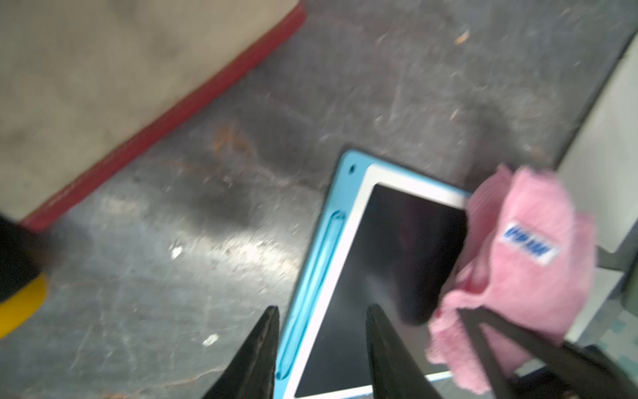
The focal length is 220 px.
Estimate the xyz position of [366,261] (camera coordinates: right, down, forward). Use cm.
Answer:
(3.2, 4.3, 15.3)

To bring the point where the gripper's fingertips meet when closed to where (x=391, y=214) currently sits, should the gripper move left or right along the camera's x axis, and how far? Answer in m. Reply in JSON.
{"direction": "right", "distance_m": 0.047}

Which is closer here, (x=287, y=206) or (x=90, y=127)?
(x=90, y=127)

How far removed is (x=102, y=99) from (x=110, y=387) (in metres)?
0.140

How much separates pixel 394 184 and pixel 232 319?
4.93 inches

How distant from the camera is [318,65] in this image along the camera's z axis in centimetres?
10.5

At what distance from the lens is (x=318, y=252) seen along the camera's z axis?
5.41 inches

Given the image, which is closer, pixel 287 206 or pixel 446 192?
pixel 287 206

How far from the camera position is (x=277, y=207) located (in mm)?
120

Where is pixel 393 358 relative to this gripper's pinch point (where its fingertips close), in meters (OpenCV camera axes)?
(0.022, -0.005, -0.029)

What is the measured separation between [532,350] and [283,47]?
0.697 feet

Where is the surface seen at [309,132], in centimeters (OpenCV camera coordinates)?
(-0.5, -3.0, 11.3)

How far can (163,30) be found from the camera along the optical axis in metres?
0.075

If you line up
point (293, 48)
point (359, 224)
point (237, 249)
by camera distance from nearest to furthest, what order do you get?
1. point (293, 48)
2. point (237, 249)
3. point (359, 224)

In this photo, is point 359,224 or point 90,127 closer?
point 90,127

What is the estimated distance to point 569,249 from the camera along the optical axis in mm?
135

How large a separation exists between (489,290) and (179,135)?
0.196 m

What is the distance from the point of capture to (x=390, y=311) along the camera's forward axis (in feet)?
0.586

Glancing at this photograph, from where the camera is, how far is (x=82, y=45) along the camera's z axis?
0.231 feet

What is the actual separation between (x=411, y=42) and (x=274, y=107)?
0.078 meters

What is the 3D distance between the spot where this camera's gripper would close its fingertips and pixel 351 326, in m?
0.088

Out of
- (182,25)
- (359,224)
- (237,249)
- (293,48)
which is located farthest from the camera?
(359,224)

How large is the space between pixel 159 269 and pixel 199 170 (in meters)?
0.051

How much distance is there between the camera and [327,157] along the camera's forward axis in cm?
12.1

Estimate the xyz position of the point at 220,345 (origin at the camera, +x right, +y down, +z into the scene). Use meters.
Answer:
(-0.060, 0.086, 0.135)

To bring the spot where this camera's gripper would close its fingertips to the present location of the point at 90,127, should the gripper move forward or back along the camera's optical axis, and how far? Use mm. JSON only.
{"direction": "back", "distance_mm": 17}

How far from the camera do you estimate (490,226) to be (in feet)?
0.508
